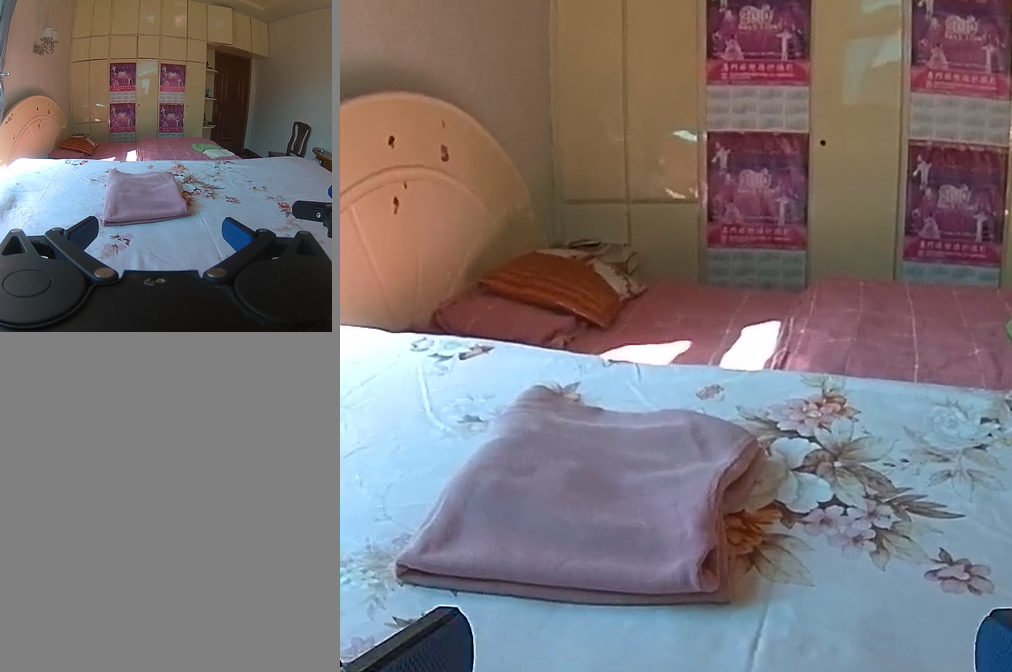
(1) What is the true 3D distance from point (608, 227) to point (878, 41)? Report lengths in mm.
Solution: The distance is about 1238 mm.
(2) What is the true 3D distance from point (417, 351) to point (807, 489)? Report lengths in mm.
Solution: The distance is about 565 mm.
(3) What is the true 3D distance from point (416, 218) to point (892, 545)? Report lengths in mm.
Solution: The distance is about 1667 mm.
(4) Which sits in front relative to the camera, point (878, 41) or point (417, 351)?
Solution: Point (417, 351), by the look of it.
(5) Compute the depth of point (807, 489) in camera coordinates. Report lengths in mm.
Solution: Depth: 644 mm.
